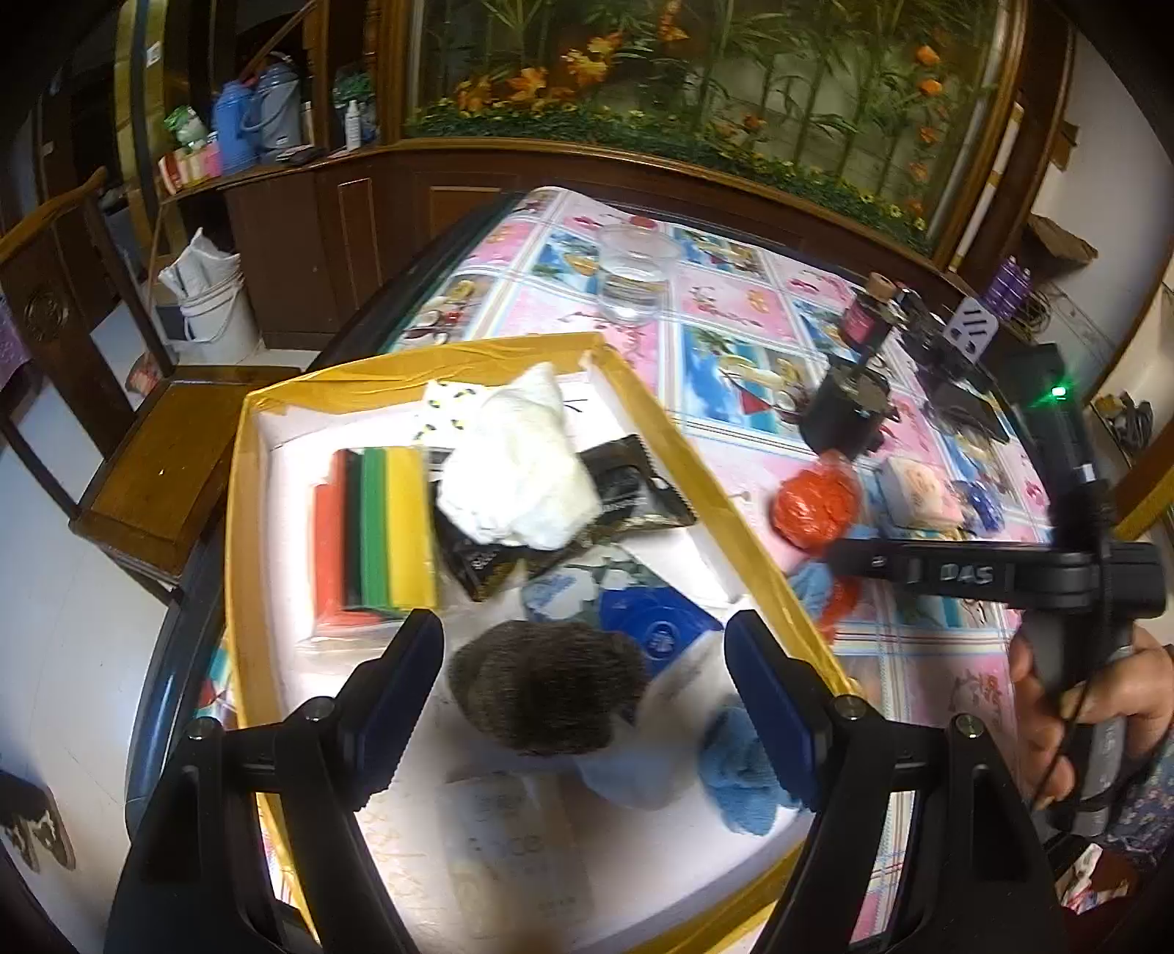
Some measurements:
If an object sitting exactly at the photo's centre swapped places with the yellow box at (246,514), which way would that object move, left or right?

left

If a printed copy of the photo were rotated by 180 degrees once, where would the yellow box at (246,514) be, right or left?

right

